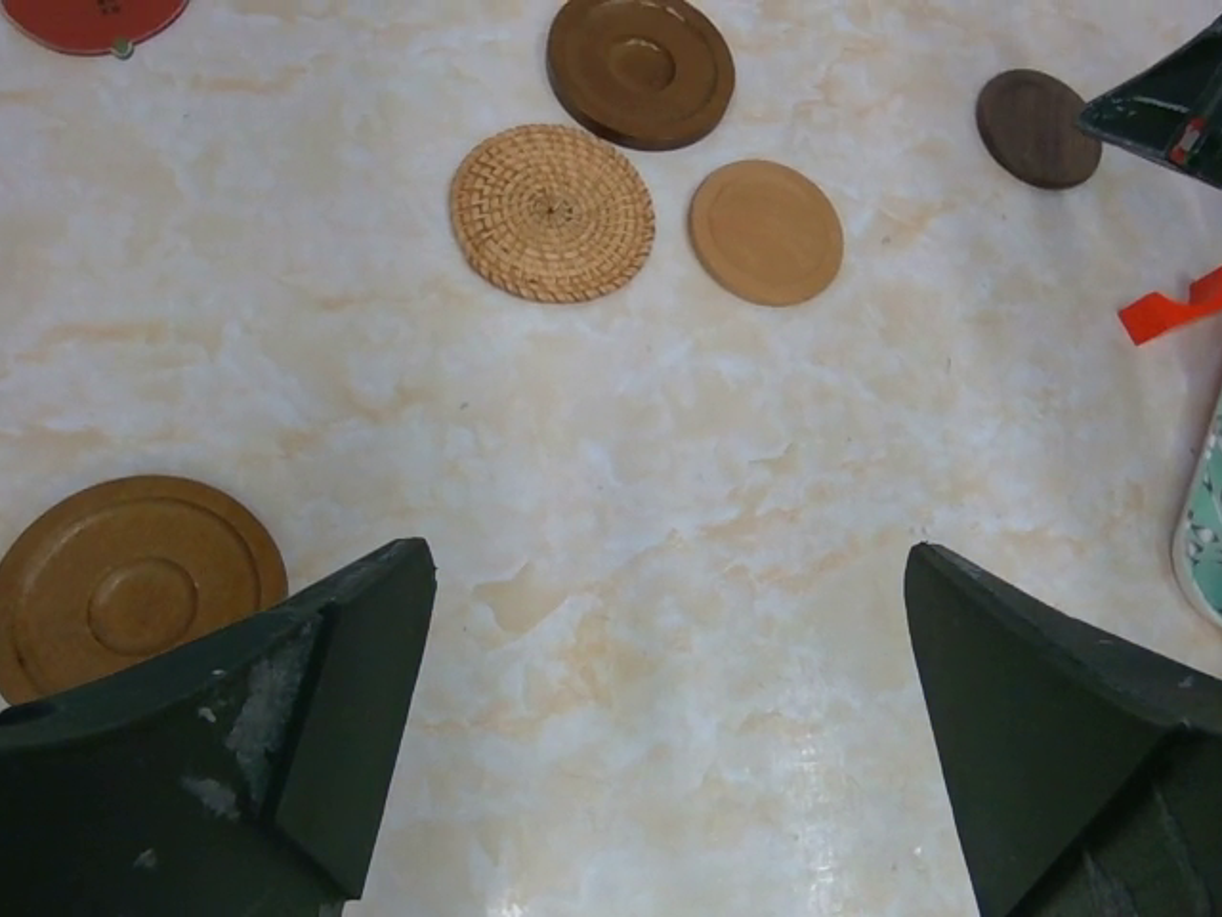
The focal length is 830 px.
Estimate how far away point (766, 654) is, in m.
0.39
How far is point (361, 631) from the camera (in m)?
0.12
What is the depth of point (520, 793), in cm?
35.1
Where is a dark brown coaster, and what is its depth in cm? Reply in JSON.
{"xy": [1028, 106], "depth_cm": 53.7}
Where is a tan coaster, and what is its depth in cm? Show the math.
Position in the image: (550, 195)
Edges: (451, 214), (653, 214)
Span in the image = 653 - 451 = 202 px
Real span ≈ 10.6 cm
Distance from the camera = focal length · real span / span in the image = 830 · 10.6 / 202 = 43.6 cm
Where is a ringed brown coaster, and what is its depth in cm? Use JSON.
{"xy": [146, 562], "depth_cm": 33.8}
